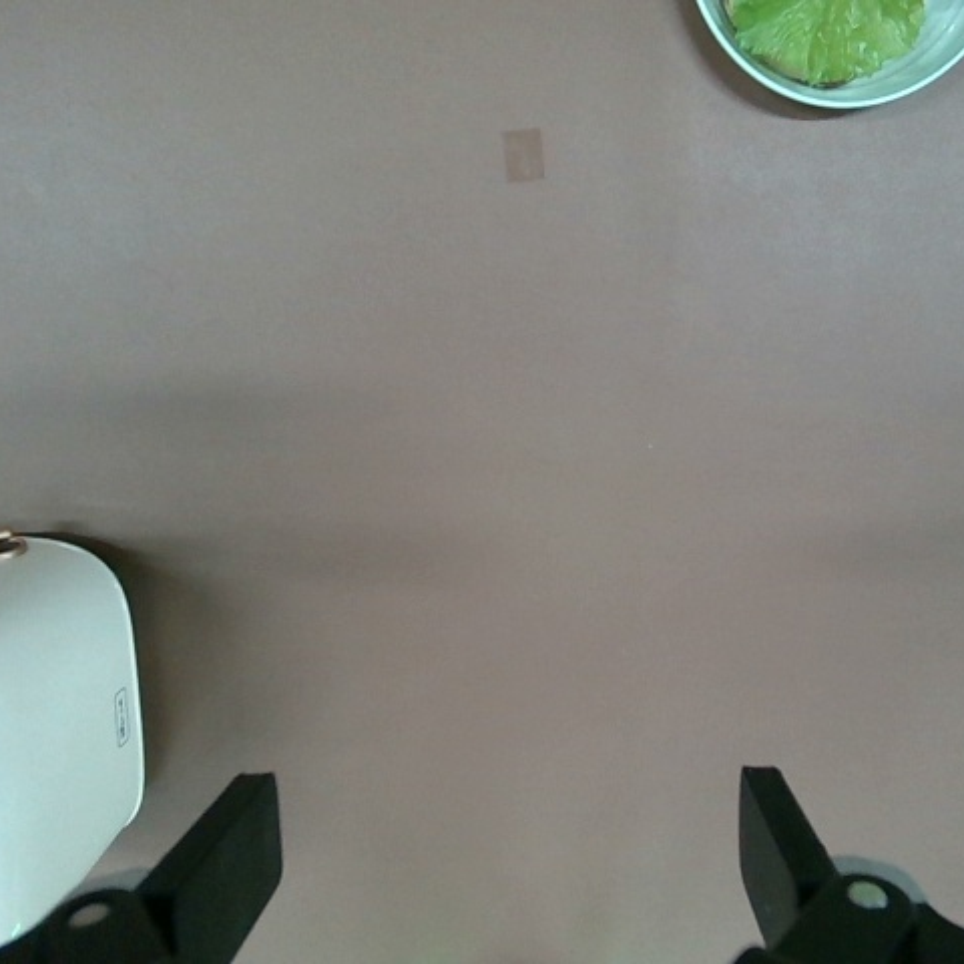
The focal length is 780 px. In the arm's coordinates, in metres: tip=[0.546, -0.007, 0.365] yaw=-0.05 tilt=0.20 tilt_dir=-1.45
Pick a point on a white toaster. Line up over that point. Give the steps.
White toaster: pixel (27, 703)
Spot straight below the gripper: (527, 429)
Error right in the picture ≈ -0.278 m
Error up in the picture ≈ -0.118 m
Picture right, in the arm's axes = (cos(yaw), sin(yaw)) = (cos(-0.05), sin(-0.05)) = (0.999, -0.050)
Picture up, in the arm's axes = (-sin(yaw), cos(yaw)) = (0.050, 0.999)
Move = error right × picture right + error up × picture up = -0.278 × (0.999, -0.050) + (-0.118) × (0.050, 0.999) = (-0.284, -0.104) m
Target = tip + move = (0.546, -0.007) + (-0.284, -0.104) = (0.262, -0.111) m
Length of the move = √((-0.284)² + (-0.104)²) = 0.302 m
Lined up before moving (within 0.02 m)? 0.302 ≥ 0.02, so no
